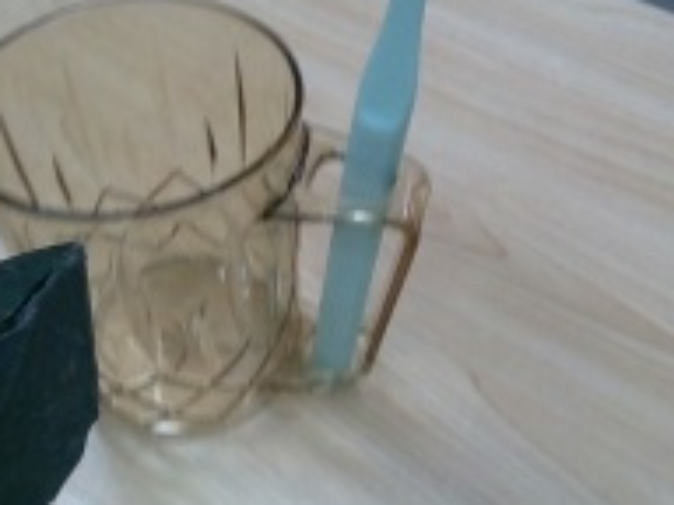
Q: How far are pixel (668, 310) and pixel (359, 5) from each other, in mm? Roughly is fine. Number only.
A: 210
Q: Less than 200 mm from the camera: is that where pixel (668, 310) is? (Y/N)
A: N
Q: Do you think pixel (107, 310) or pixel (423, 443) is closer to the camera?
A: pixel (107, 310)
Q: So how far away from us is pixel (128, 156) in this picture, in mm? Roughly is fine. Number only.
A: 227
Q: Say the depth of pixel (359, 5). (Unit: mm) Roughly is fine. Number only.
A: 373
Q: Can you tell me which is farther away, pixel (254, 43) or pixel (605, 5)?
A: pixel (605, 5)
